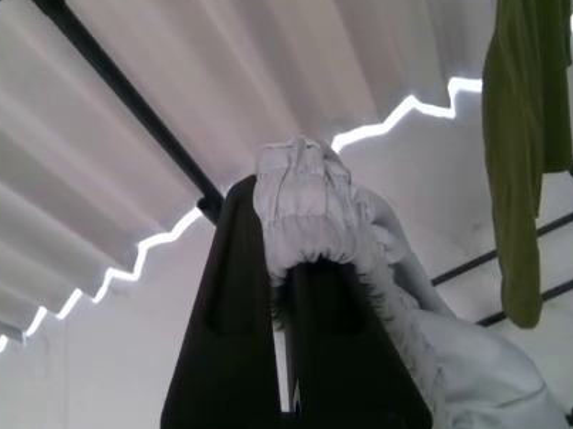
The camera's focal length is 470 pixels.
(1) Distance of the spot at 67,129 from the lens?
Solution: 4.0 ft
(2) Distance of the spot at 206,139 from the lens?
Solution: 4.7 ft
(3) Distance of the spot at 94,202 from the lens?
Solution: 4.7 ft
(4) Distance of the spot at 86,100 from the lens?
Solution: 3.8 ft
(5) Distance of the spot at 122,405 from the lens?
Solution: 4.6 ft
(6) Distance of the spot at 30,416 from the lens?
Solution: 4.9 ft
